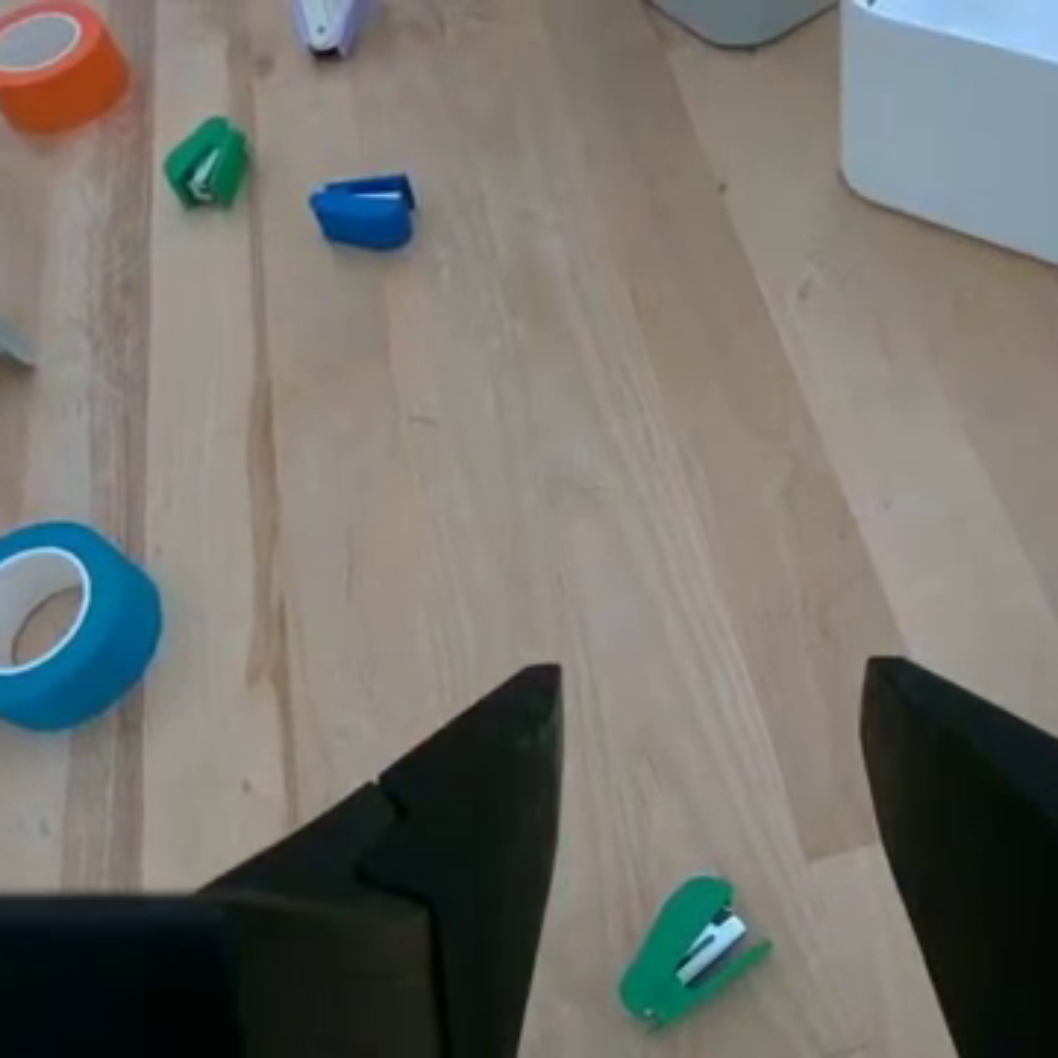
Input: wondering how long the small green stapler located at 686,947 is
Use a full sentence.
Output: Tip to tip, the small green stapler located at 686,947 measures about 36 millimetres.
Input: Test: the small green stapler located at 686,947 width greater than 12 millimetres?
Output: yes
